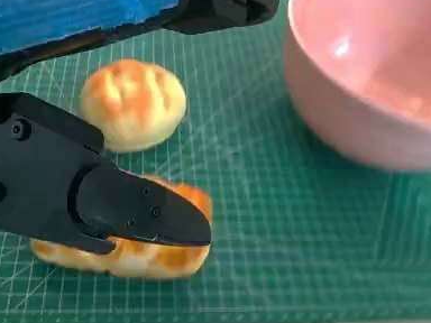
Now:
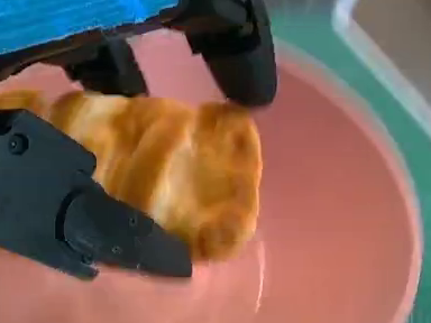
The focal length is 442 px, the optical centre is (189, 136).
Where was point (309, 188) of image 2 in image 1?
out of view
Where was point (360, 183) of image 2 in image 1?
out of view
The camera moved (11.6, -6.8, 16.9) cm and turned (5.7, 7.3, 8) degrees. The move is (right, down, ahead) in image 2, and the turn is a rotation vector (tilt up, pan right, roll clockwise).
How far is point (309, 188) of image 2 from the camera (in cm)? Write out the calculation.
Match in image 1: out of view, so can't triangulate
Depth by eye ≈ 22.5 cm
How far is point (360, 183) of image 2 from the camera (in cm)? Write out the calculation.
Match in image 1: out of view, so can't triangulate
Depth by eye ≈ 20.0 cm
